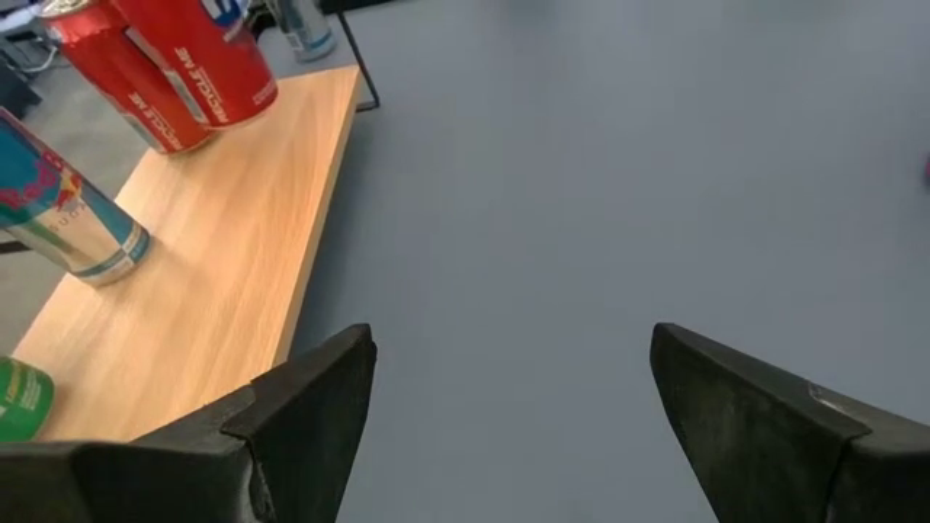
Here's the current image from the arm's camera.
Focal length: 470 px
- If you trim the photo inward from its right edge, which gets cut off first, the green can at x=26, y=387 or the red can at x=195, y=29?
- the red can
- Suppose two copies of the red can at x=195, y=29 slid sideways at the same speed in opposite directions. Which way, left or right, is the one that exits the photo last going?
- right
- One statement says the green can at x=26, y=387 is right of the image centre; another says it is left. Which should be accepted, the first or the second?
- the second
